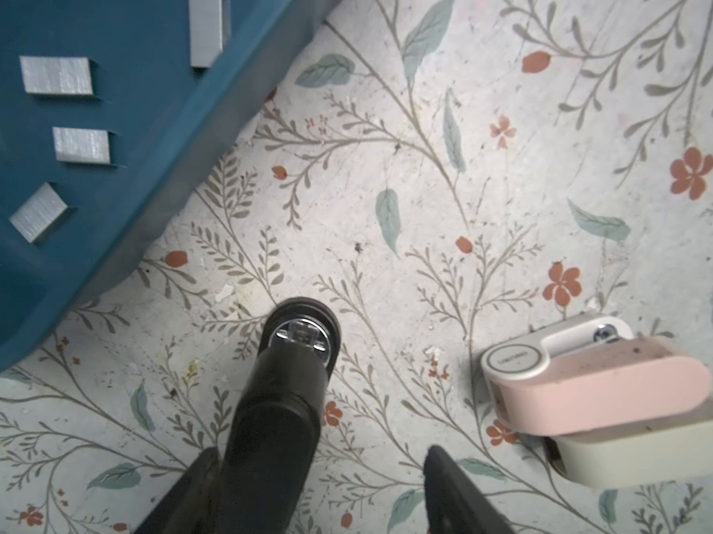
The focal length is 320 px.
Were the cream stapler at x=665, y=457 exchanged with an item placed at the very middle of the picture, in which direction, left or right, would the cream stapler at x=665, y=457 be carried?
A: right
B: left
Answer: B
Which gripper side, right or left, should face the cream stapler at x=665, y=457 for a sideways push, as the camera sees it?
A: left
B: right
Answer: B
